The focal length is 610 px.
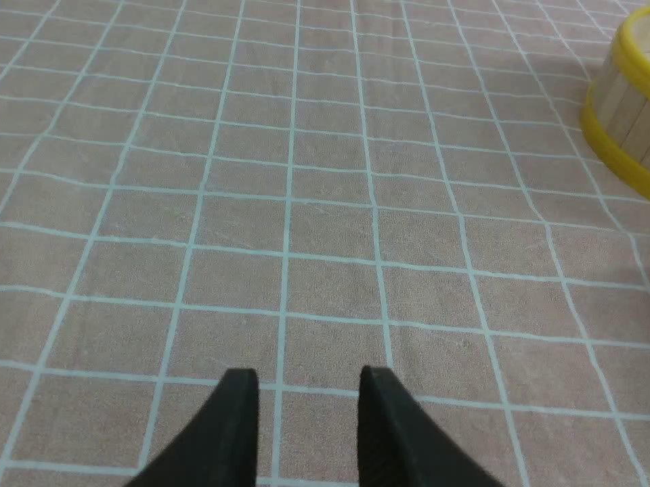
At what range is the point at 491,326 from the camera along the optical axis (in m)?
0.297

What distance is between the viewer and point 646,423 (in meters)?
0.268

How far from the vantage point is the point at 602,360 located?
291mm

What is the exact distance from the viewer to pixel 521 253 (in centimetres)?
33.9

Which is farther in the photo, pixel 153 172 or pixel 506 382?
pixel 153 172

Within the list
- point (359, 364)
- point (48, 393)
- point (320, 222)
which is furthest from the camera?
point (320, 222)

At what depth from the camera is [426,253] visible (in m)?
0.329

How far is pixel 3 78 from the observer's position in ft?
1.300

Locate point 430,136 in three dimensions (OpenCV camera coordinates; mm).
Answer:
(71, -71, 416)

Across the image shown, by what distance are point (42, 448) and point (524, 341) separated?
21.2 centimetres

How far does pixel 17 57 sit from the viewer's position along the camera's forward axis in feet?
1.371

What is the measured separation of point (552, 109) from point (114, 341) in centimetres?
36.0

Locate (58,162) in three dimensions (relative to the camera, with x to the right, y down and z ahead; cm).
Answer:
(-15.0, -4.6, 33.8)

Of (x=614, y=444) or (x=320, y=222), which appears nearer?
(x=614, y=444)

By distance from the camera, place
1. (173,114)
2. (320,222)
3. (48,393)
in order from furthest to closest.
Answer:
(173,114)
(320,222)
(48,393)

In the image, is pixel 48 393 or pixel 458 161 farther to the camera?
pixel 458 161

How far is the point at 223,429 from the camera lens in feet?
0.289

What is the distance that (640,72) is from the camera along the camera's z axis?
38.9 centimetres

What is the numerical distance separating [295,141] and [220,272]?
12.6 centimetres

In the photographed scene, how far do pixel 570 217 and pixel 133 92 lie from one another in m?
0.288

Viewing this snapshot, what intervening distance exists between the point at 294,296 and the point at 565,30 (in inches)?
17.24

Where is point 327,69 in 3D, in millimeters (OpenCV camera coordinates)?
(2, -133, 468)

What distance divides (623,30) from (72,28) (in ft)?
1.292
